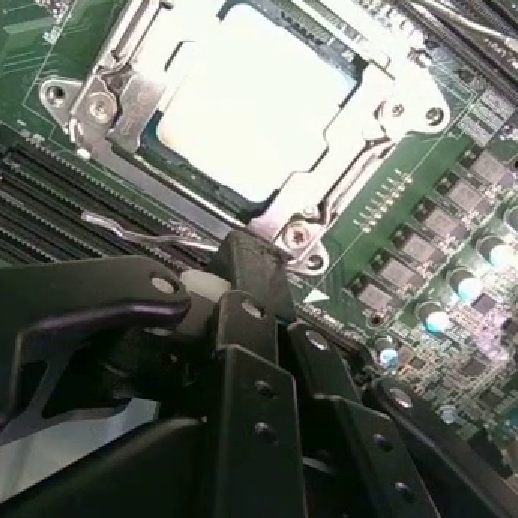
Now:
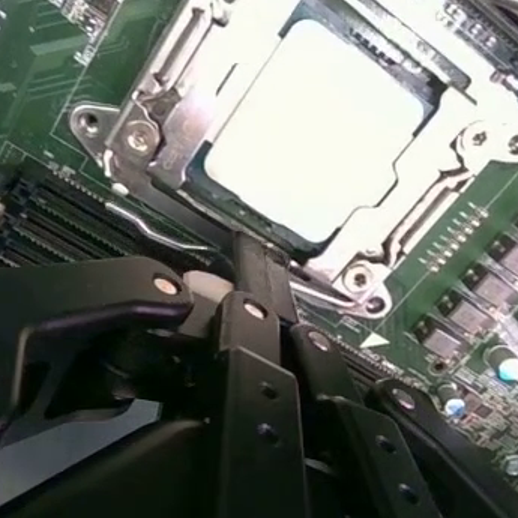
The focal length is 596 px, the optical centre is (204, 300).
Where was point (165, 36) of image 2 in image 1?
[121, 18]
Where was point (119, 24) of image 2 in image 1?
[81, 7]
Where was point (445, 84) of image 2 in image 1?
[366, 62]
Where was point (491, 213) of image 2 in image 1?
[415, 179]
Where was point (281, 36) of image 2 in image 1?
[220, 18]
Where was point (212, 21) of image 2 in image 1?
[160, 5]
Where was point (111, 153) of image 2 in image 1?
[75, 121]
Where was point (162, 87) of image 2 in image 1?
[119, 63]
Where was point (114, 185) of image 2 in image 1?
[78, 150]
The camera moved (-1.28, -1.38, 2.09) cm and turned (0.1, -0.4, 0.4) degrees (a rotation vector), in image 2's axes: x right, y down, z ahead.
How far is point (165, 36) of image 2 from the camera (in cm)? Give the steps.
Match in image 1: (121, 18)
Lens distortion: small
With the camera's turn undone = (121, 18) rotated by (-0.1, 0.4, -0.4) degrees = (123, 20)
Disparity in x = 123 - 165 = -42 px
Pixels from centre = 123 - 204 = -81 px
Depth = (focal length × move right - pixels from centre × move ahead) / disparity = (596 × (-1.28) - (-81) × 2.09) / (-42) = (-762.88 - (-169.29)) / (-42) = -593.59 / (-42) = 14.1 cm
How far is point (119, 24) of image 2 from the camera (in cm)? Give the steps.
Match in image 1: (81, 7)
Lens distortion: small
With the camera's turn undone = (81, 7) rotated by (-0.1, 0.4, -0.4) degrees = (83, 10)
Disparity in x = 83 - 119 = -36 px
Pixels from centre = 83 - 204 = -121 px
Depth = (focal length × move right - pixels from centre × move ahead) / disparity = (596 × (-1.28) - (-121) × 2.09) / (-36) = (-762.88 - (-252.89)) / (-36) = -509.99 / (-36) = 14.2 cm
